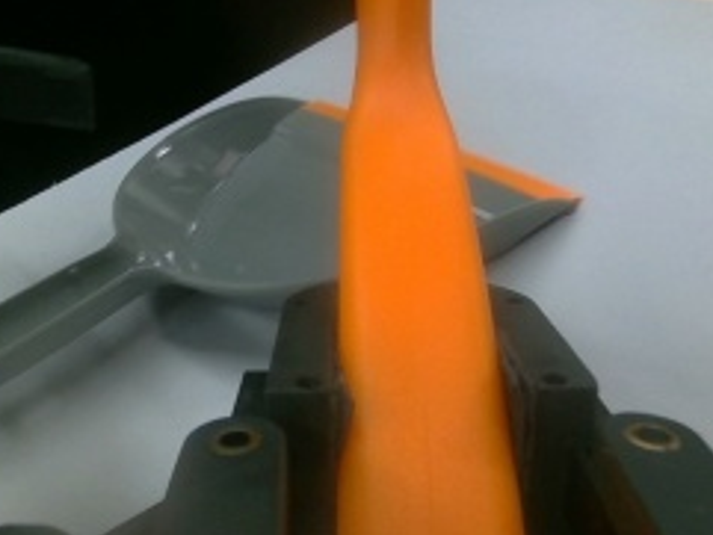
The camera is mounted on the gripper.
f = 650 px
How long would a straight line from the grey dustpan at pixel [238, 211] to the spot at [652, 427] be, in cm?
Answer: 25.8cm
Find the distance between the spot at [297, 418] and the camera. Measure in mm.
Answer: 72mm
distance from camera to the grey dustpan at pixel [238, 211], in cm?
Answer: 30.8cm
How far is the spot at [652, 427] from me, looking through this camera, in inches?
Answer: 2.7in
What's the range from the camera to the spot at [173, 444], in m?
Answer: 0.211m
